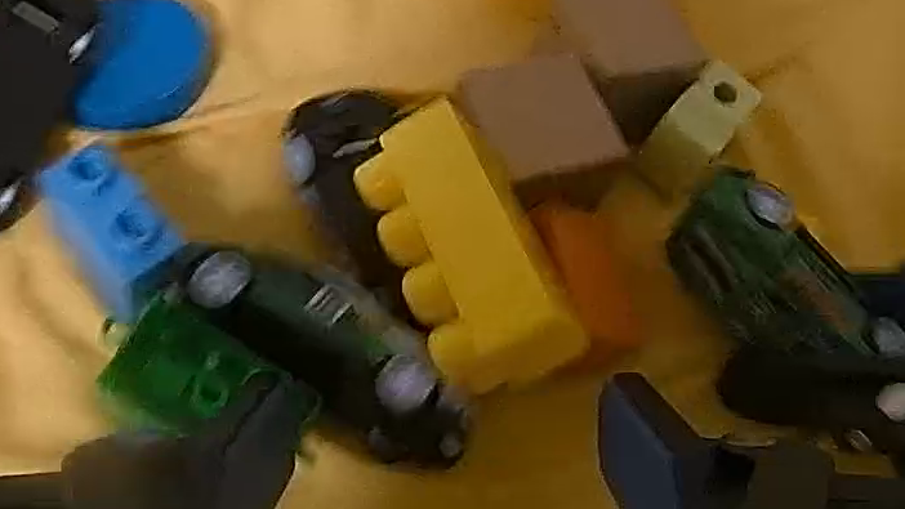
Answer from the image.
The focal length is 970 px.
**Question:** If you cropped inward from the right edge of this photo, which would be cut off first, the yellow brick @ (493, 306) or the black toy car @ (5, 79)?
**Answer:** The yellow brick

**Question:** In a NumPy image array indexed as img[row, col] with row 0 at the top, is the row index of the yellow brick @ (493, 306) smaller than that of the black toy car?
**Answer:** No

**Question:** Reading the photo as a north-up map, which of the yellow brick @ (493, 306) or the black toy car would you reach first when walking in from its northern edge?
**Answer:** The black toy car

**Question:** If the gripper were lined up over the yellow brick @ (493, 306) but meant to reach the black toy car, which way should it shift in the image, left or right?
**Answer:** Left

